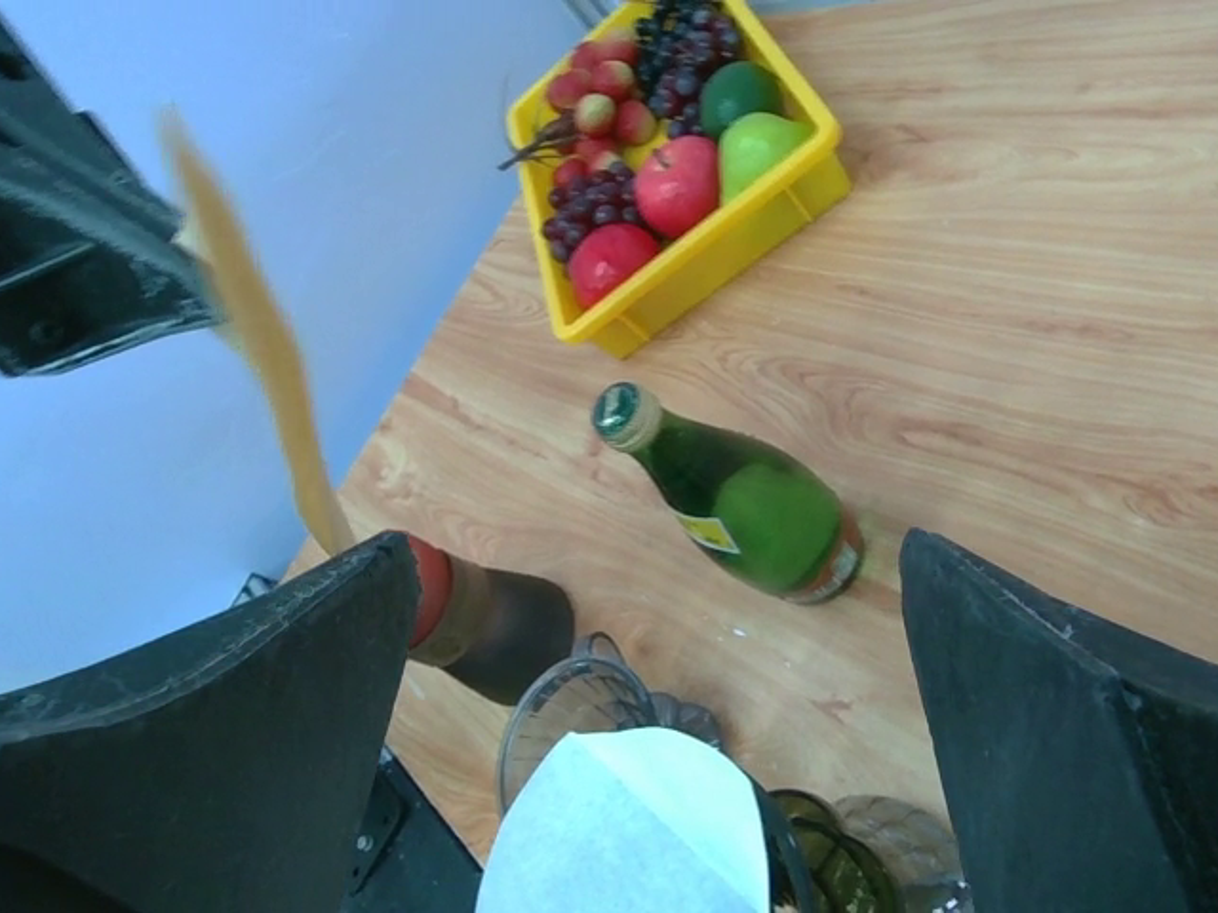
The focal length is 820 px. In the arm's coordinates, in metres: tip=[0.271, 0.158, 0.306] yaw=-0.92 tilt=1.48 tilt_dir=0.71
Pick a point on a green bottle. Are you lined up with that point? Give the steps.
Green bottle: pixel (766, 522)
Going straight down, the gripper lands at: (1033, 801)
Gap right in the image ≈ -0.071 m
Gap up in the image ≈ 0.118 m
Image right, in the arm's axes = (cos(yaw), sin(yaw)) = (cos(-0.92), sin(-0.92)) = (0.606, -0.796)
Image up, in the arm's axes = (-sin(yaw), cos(yaw)) = (0.796, 0.606)
Move = gap right × image right + gap up × image up = -0.071 × (0.606, -0.796) + 0.118 × (0.796, 0.606) = (0.051, 0.128) m
Target = tip + move = (0.271, 0.158) + (0.051, 0.128) = (0.322, 0.286) m
Length of the move = √(0.051² + 0.128²) = 0.138 m
Lined up (within 0.02 m)? 0.138 ≥ 0.02, so no
